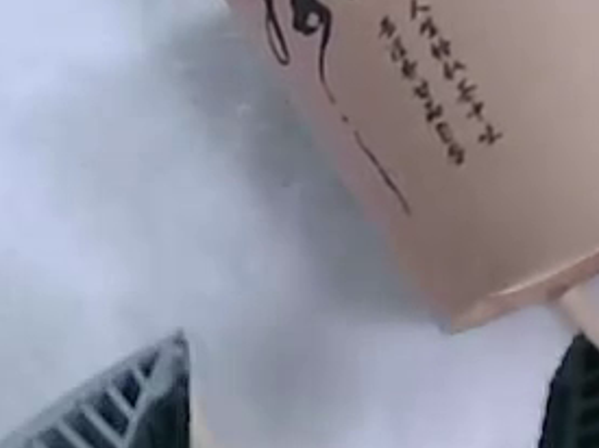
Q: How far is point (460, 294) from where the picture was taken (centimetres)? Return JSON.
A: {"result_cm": 13.3}
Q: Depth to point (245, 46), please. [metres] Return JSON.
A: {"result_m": 0.185}
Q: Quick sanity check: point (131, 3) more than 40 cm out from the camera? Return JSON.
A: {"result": false}
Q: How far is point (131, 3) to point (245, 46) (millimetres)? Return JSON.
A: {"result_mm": 25}
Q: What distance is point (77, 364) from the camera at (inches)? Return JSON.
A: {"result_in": 6.5}
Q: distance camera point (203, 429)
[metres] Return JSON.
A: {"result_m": 0.160}
